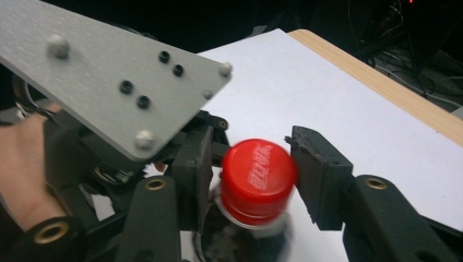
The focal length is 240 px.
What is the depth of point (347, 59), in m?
0.527
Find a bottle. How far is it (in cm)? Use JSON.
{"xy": [249, 210], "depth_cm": 9.9}
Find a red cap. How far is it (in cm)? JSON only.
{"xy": [259, 173], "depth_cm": 10.4}
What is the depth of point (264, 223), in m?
0.106
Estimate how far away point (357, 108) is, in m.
0.405
